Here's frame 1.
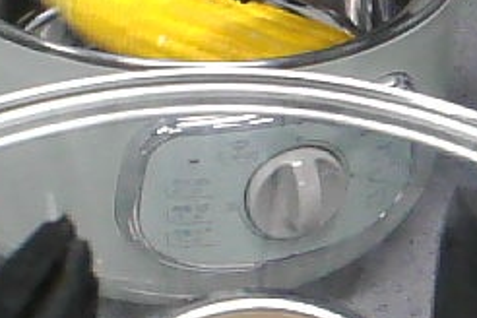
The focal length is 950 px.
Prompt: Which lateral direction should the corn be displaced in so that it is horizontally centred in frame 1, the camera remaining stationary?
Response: Right.

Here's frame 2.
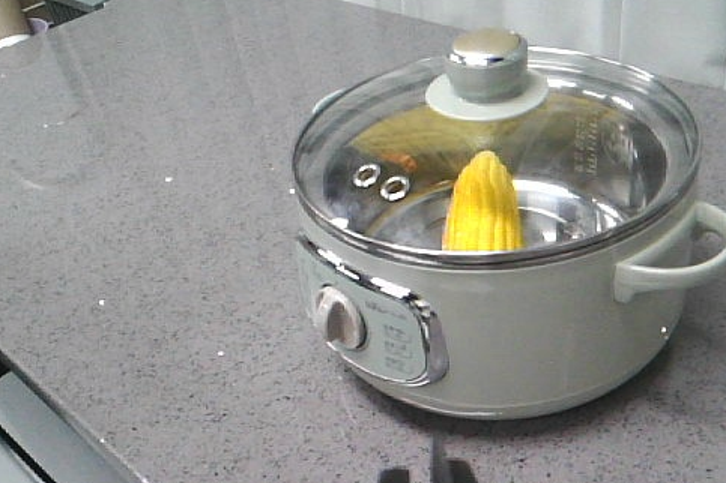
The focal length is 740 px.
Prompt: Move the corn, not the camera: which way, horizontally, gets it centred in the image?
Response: Left.

